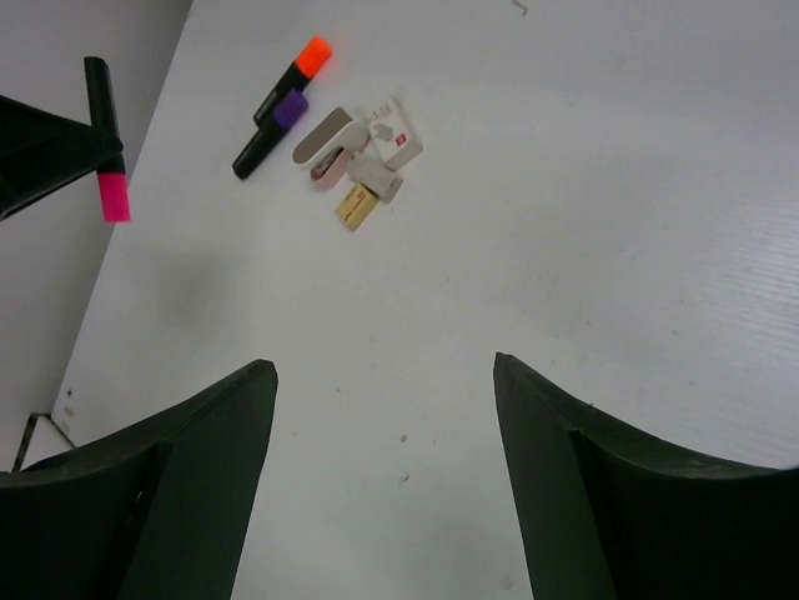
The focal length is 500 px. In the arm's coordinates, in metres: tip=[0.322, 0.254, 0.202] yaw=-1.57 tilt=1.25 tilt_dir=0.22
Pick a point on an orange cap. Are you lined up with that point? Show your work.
Orange cap: pixel (317, 50)
Where the gripper would land if it went straight down: (564, 410)
Offset right in the image ≈ -0.181 m
Offset up in the image ≈ 0.338 m
Image right, in the arm's axes = (cos(yaw), sin(yaw)) = (cos(-1.57), sin(-1.57)) = (0.001, -1.000)
Image up, in the arm's axes = (-sin(yaw), cos(yaw)) = (1.000, 0.001)
Move = offset right · image right + offset up · image up = -0.181 · (0.001, -1.000) + 0.338 · (1.000, 0.001) = (0.338, 0.181) m
Goal = tip + move = (0.322, 0.254) + (0.338, 0.181) = (0.660, 0.435) m
Length of the move = √(0.338² + 0.181²) = 0.383 m
Lined up (within 0.02 m)? 0.383 ≥ 0.02, so no
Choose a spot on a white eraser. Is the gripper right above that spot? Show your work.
White eraser: pixel (397, 144)
Where the gripper would land if it went straight down: (564, 410)
Offset right in the image ≈ -0.097 m
Offset up in the image ≈ 0.205 m
Image right, in the arm's axes = (cos(yaw), sin(yaw)) = (cos(-1.57), sin(-1.57)) = (0.001, -1.000)
Image up, in the arm's axes = (-sin(yaw), cos(yaw)) = (1.000, 0.001)
Move = offset right · image right + offset up · image up = -0.097 · (0.001, -1.000) + 0.205 · (1.000, 0.001) = (0.205, 0.097) m
Goal = tip + move = (0.322, 0.254) + (0.205, 0.097) = (0.527, 0.351) m
Length of the move = √(0.205² + 0.097²) = 0.227 m
Lined up (within 0.02 m)? 0.227 ≥ 0.02, so no
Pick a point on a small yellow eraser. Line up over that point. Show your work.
Small yellow eraser: pixel (358, 203)
Where the gripper would land if it went straight down: (564, 410)
Offset right in the image ≈ -0.139 m
Offset up in the image ≈ 0.170 m
Image right, in the arm's axes = (cos(yaw), sin(yaw)) = (cos(-1.57), sin(-1.57)) = (0.001, -1.000)
Image up, in the arm's axes = (-sin(yaw), cos(yaw)) = (1.000, 0.001)
Move = offset right · image right + offset up · image up = -0.139 · (0.001, -1.000) + 0.170 · (1.000, 0.001) = (0.170, 0.139) m
Goal = tip + move = (0.322, 0.254) + (0.170, 0.139) = (0.492, 0.393) m
Length of the move = √(0.170² + 0.139²) = 0.220 m
Already lined up (within 0.02 m)? 0.220 ≥ 0.02, so no
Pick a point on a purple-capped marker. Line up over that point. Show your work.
Purple-capped marker: pixel (292, 106)
Where the gripper would land if it went straight down: (564, 410)
Offset right in the image ≈ -0.213 m
Offset up in the image ≈ 0.291 m
Image right, in the arm's axes = (cos(yaw), sin(yaw)) = (cos(-1.57), sin(-1.57)) = (0.001, -1.000)
Image up, in the arm's axes = (-sin(yaw), cos(yaw)) = (1.000, 0.001)
Move = offset right · image right + offset up · image up = -0.213 · (0.001, -1.000) + 0.291 · (1.000, 0.001) = (0.291, 0.213) m
Goal = tip + move = (0.322, 0.254) + (0.291, 0.213) = (0.613, 0.467) m
Length of the move = √(0.291² + 0.213²) = 0.361 m
Already lined up (within 0.02 m)? 0.361 ≥ 0.02, so no
